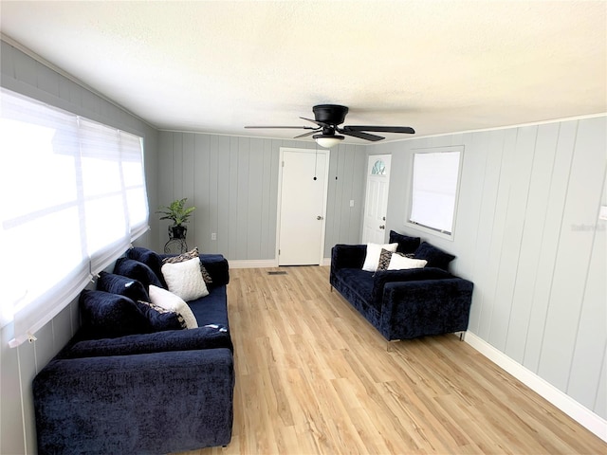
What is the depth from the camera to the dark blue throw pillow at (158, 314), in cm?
225.6
